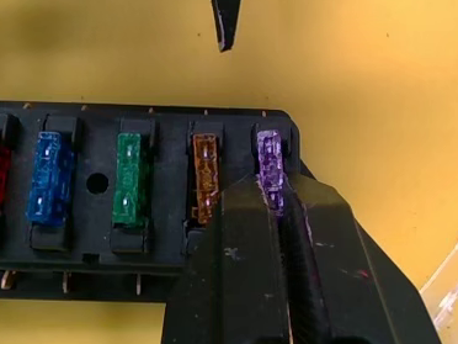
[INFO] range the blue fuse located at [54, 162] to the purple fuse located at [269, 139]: 4.6 cm
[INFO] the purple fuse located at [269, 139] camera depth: 10.2 cm
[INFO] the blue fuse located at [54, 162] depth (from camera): 10.4 cm
